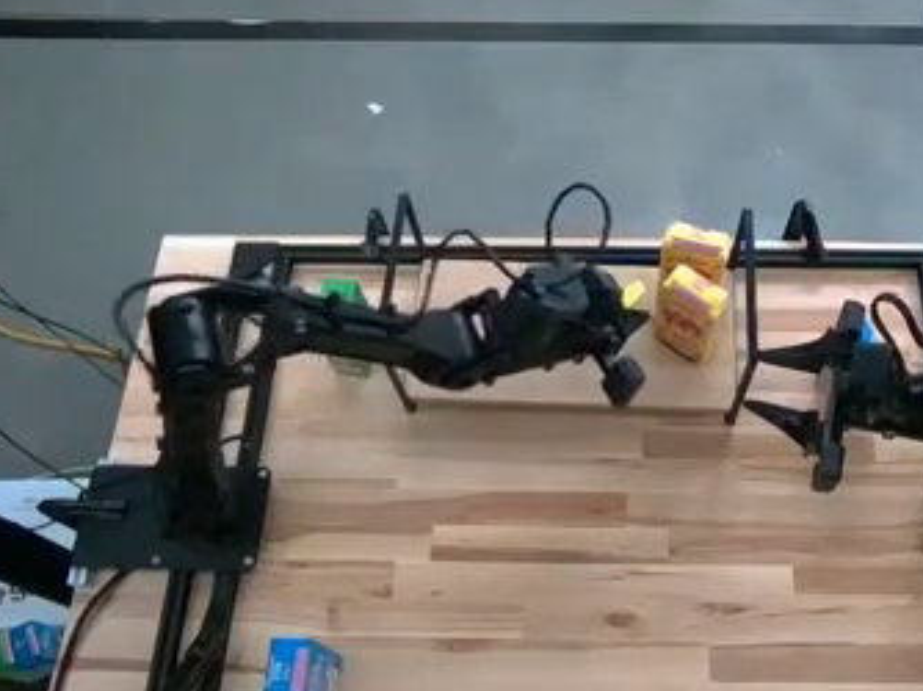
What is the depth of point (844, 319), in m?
0.836
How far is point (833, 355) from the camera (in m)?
0.846
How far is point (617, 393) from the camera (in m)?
0.942
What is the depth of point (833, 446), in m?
0.791
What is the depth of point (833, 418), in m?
0.828
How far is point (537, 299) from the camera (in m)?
0.836
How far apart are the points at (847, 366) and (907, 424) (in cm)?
7.9
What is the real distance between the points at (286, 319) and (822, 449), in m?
0.477
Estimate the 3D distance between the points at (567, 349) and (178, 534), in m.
0.465
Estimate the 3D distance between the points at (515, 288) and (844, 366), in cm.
31.9
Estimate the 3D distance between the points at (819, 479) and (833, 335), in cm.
14.2
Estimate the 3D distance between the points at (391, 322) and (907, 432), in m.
0.490
